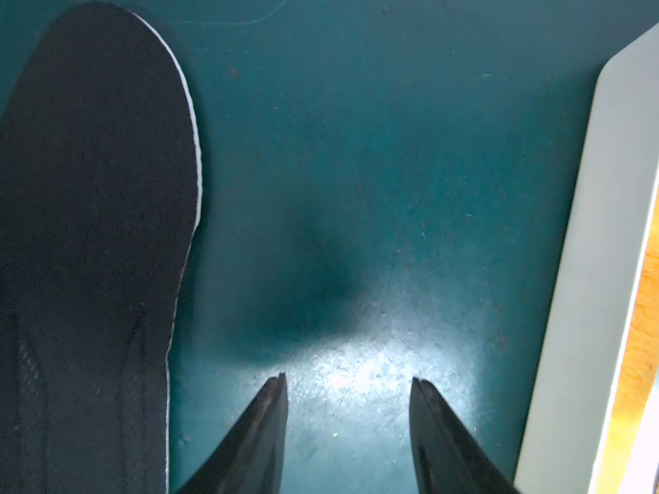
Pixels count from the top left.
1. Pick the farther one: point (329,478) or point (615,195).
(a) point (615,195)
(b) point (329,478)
b
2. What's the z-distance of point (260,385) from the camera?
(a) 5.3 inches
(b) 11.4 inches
a
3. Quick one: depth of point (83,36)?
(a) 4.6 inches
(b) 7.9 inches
a
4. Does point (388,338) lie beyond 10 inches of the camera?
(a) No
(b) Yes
a
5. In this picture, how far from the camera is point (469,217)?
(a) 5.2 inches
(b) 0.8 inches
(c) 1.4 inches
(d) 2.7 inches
a
